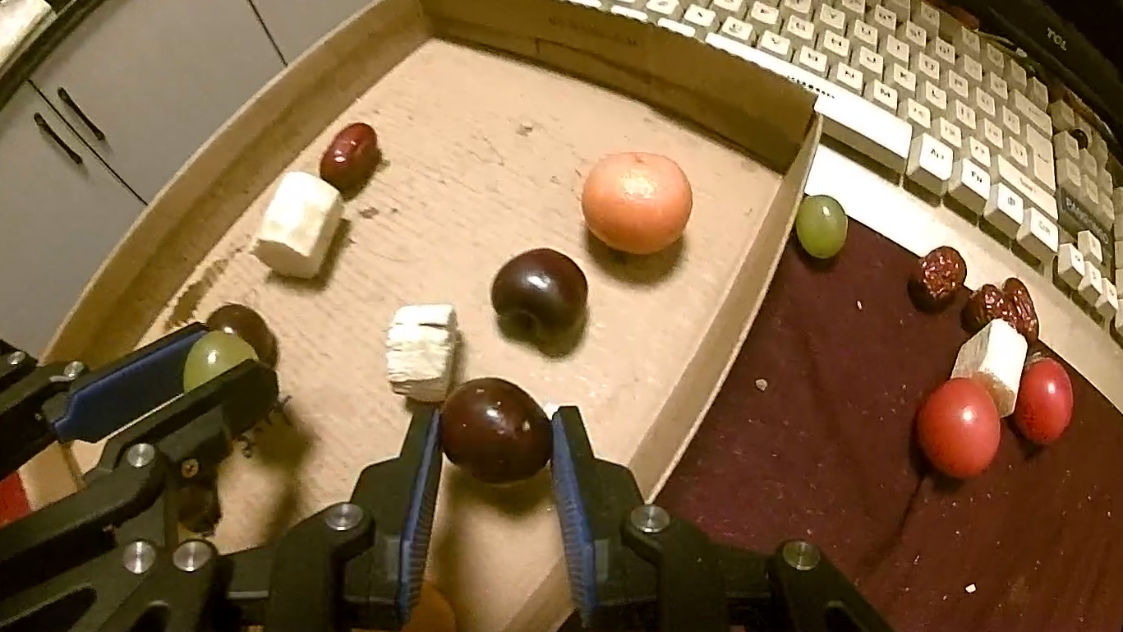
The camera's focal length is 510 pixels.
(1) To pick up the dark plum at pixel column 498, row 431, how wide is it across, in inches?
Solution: 1.0
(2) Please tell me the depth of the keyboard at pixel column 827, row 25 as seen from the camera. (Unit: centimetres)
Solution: 17.7
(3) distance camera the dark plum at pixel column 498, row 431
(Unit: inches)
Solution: 4.2
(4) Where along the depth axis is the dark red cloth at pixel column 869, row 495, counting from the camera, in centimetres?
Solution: 12.2
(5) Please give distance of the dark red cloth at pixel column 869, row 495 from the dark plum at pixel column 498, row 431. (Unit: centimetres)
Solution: 12.8
